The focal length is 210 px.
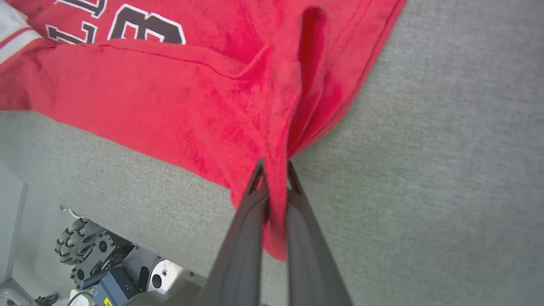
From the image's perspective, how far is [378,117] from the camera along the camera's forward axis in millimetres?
123

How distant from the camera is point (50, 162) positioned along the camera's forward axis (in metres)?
0.206

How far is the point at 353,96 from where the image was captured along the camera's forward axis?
0.125 meters

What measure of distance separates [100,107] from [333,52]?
19.3 cm

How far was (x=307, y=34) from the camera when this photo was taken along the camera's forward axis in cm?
12.4

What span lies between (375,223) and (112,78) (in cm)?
22.6

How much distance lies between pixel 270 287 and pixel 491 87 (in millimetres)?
183

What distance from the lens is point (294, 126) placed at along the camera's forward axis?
0.406ft

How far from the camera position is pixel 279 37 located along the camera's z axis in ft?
0.406

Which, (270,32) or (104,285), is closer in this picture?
(270,32)

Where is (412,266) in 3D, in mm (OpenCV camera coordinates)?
(84, 69, 121)

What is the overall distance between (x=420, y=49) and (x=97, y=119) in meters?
0.247

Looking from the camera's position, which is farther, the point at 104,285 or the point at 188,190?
the point at 104,285

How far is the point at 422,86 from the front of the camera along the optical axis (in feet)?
0.382

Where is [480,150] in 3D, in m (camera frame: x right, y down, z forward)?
(0.114, 0.000, 0.110)

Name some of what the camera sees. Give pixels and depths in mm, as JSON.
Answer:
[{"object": "red garment", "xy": [170, 94], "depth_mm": 156}]

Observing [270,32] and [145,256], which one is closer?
[270,32]

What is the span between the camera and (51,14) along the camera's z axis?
7.37 inches
